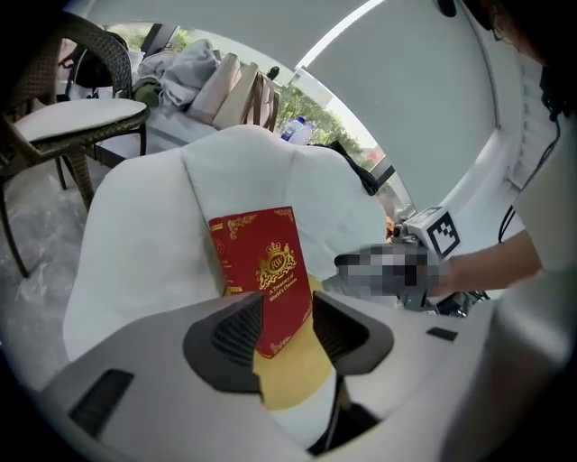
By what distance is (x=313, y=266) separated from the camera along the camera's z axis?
1.448ft

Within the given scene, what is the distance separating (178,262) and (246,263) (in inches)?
3.99

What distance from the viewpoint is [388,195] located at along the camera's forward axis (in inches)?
48.90

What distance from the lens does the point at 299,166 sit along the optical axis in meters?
0.326

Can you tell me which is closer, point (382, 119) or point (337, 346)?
point (337, 346)

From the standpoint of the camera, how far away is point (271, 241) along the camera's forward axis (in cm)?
24.4

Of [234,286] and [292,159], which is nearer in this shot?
[234,286]

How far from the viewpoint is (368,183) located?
416 mm

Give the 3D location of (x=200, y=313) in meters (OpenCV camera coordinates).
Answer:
(-0.043, 0.042, 0.053)

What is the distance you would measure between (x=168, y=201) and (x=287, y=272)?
241mm

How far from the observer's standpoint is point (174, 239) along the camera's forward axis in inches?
6.30

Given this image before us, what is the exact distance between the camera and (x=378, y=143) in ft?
2.042

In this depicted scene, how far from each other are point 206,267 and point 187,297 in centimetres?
5.6

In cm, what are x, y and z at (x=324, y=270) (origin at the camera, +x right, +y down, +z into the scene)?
(12.2, 14.7, 45.1)

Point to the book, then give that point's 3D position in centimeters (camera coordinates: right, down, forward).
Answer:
(266, 270), at (-3.9, 7.4, 22.8)

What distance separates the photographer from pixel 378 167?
0.831 meters

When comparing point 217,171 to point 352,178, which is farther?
point 352,178

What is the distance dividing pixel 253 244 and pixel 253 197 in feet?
0.341
